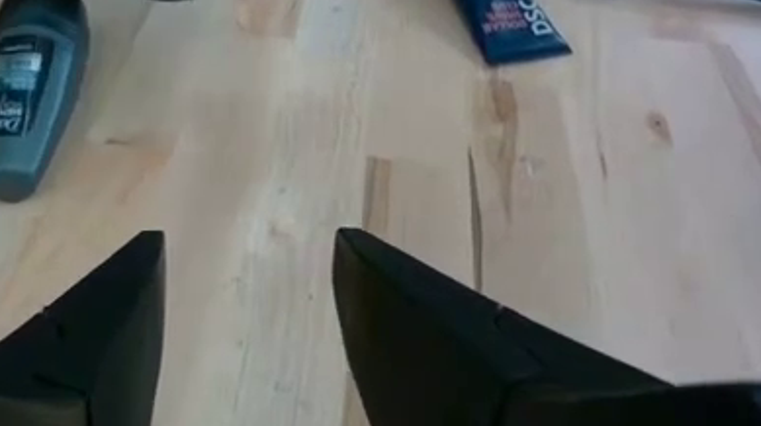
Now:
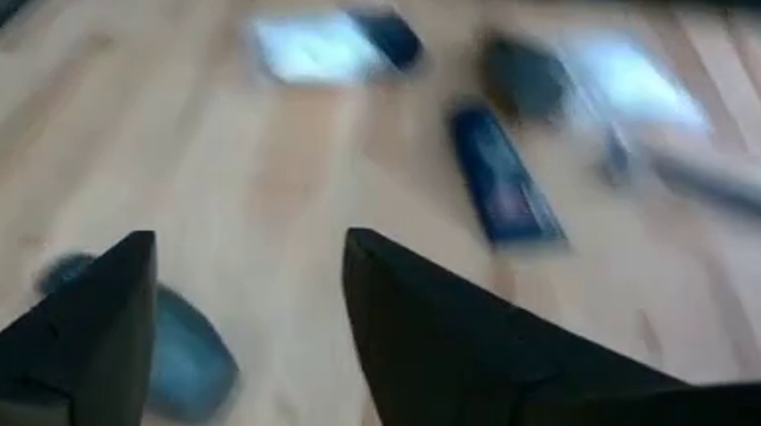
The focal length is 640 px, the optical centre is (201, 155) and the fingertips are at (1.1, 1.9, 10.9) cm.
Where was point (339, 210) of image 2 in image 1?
[320, 41]
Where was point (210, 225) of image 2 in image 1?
[184, 69]
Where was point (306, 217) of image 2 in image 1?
[286, 49]
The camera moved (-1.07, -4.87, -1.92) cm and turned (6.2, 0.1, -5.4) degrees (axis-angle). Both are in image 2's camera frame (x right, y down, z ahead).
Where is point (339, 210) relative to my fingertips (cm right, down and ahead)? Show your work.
Match in image 1: (320, 41)
Lens distortion: small
With the camera's turn undone = (320, 41) rotated by (-6.2, -0.1, 5.4) degrees = (324, 123)
Parallax in y = 123 - 210 = -87 px
Pixels from centre = 123 - 155 = -32 px
Depth = (focal length × move down - pixels from centre × move ahead) / parallax = (640 × (-4.87) - (-32) × (-1.92)) / (-87) = (-3116.8 - 61.44) / (-87) = -3178.24 / (-87) = 36.5 cm
Right of the camera = (x - centre x) × depth / focal length = (339 - 201) × 36.5 / 640 = 7.9 cm
Down from the camera = (y - centre y) × depth / focal length = (210 - 155) × 36.5 / 640 = 3.1 cm
Offset = (right, down, depth) - fingertips = (7.9, 3.1, 36.5) - (1.1, 1.9, 10.9) = (6.8, 1.2, 25.6) cm
Between the fingers? no
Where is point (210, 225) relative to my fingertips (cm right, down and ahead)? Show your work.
Match in image 1: (184, 69)
Lens distortion: small
With the camera's turn undone = (184, 69) rotated by (-6.2, -0.1, 5.4) degrees = (188, 137)
Parallax in y = 137 - 225 = -88 px
Pixels from centre = 137 - 155 = -18 px
Depth = (focal length × move down - pixels from centre × move ahead) / parallax = (640 × (-4.87) - (-18) × (-1.92)) / (-88) = (-3116.8 - 34.56) / (-88) = -3151.36 / (-88) = 35.8 cm
Right of the camera = (x - centre x) × depth / focal length = (210 - 201) × 35.8 / 640 = 0.5 cm
Down from the camera = (y - centre y) × depth / focal length = (225 - 155) × 35.8 / 640 = 3.9 cm
Offset = (right, down, depth) - fingertips = (0.5, 3.9, 35.8) - (1.1, 1.9, 10.9) = (-0.6, 2.0, 24.9) cm
Between the fingers? no
